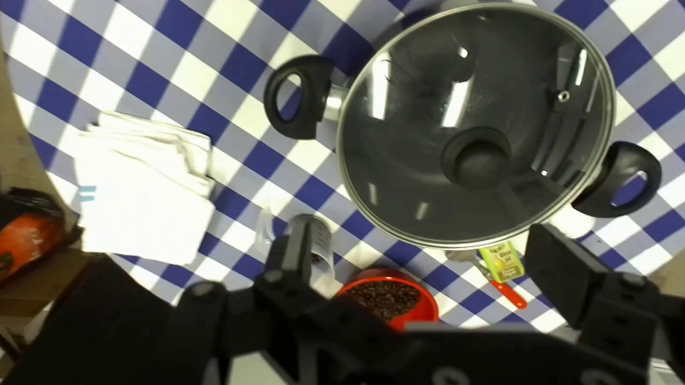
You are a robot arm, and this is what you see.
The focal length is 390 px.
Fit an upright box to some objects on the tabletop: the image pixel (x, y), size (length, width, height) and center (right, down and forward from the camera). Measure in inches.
1. folded white cloth: [145, 189], [7.5, 6.7, 1.9], [-10.0, 0.1, 20.3] in

